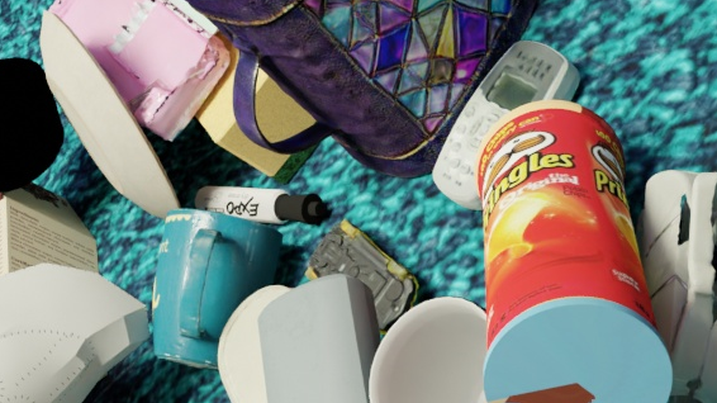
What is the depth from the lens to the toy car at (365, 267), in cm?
77.1
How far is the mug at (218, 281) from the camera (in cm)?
80.7
